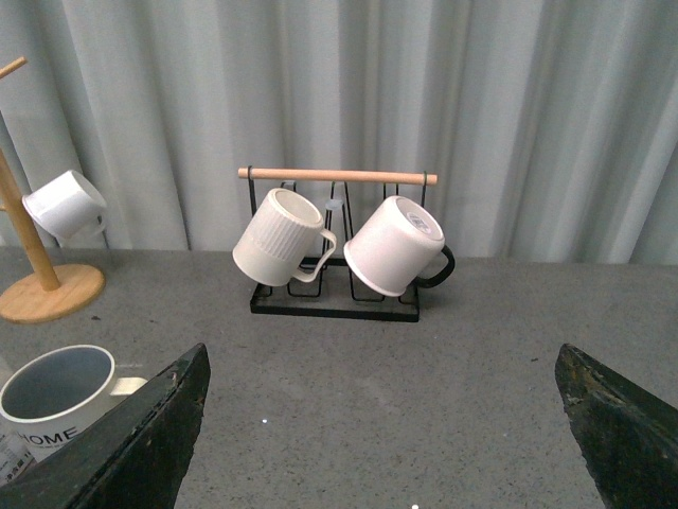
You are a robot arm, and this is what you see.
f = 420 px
What's the depth of the spot at [431, 143] in this frame in cm? Digits only.
63.2

Need depth of the spot at [373, 382] from the camera. Use cm. Digits only.
46.2

What distance is the spot at [512, 279] from the camera at in cm? Digits only.
64.7

Which one is closer up, the spot at [183, 182] or the spot at [461, 424]?
spot at [461, 424]

Work out how far the spot at [100, 34] is from the camera's viewpoint. Use cm. Digits only.
52.6

If I'm looking through this camera, how far away is the spot at [476, 327] in cm? Digits only.
54.4

dist the spot at [183, 182] to the spot at [461, 424] in cm? Digits only.
53.4

What is the direct line distance between the spot at [373, 382] and the spot at [476, 327] in cm? Digits only.
16.8

